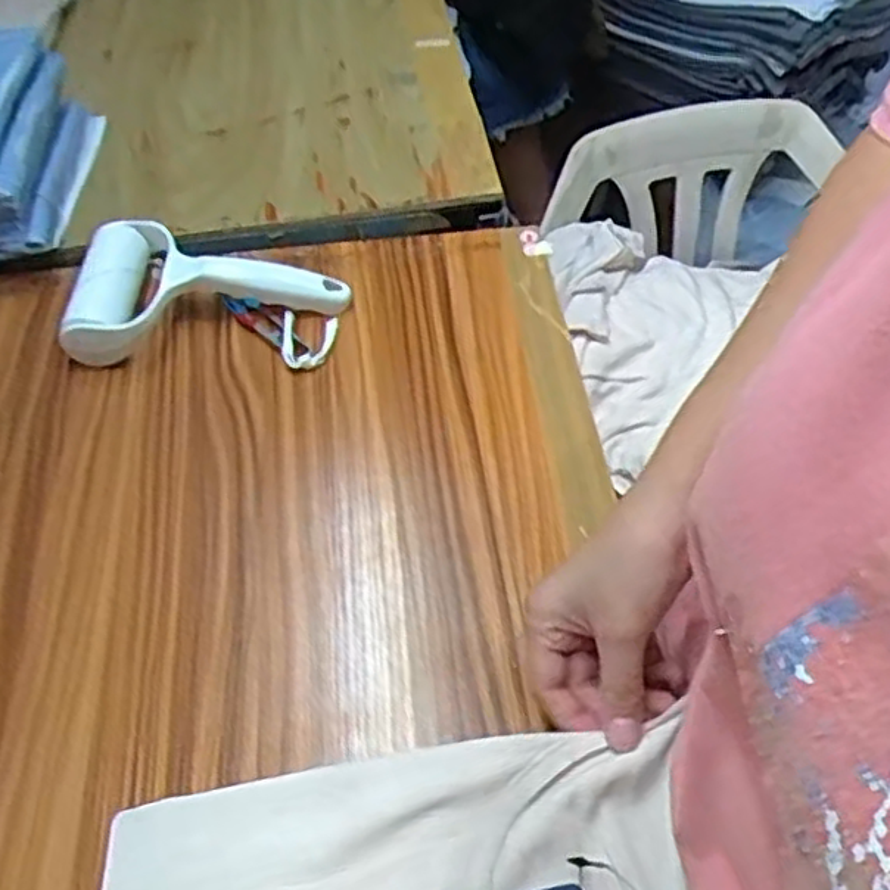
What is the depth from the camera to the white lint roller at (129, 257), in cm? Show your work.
Edges: (69, 295), (351, 297)
True size parallel to the image plane: about 20.2 cm
Size in pixels = sqrt((351 - 69)^2 + (297 - 295)^2) = 282 px
Focal length: about 880 px
Distance = focal length * true size / size in pixels = 880 * 20.2 / 282 = 63.0 cm
